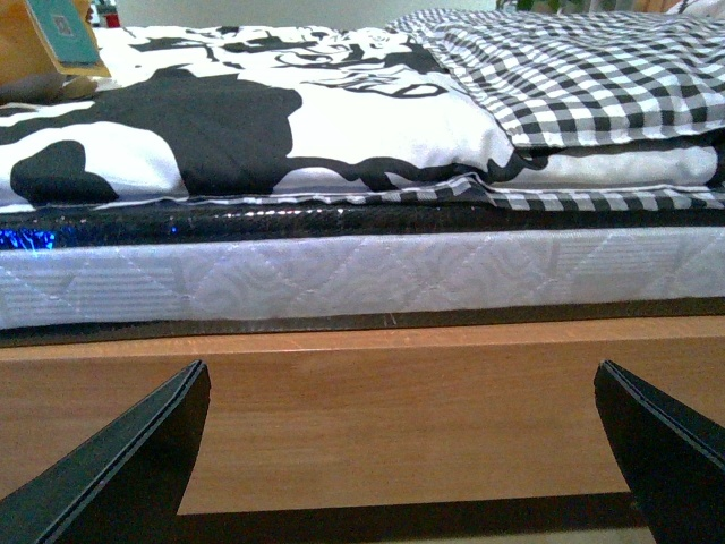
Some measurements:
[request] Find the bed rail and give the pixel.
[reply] (x=398, y=409)
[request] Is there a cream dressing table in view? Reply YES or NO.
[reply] NO
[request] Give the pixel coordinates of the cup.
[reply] I can't spot any cup.
